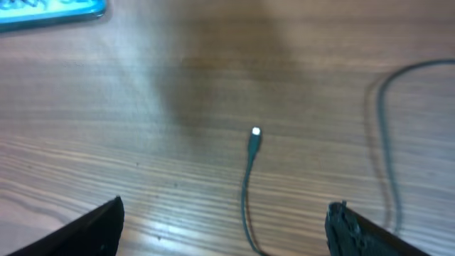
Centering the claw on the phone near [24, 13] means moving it 307 millimetres to the left and 84 millimetres up.
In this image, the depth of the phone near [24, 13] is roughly 347 millimetres.
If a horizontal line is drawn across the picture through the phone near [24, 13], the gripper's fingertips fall below it.
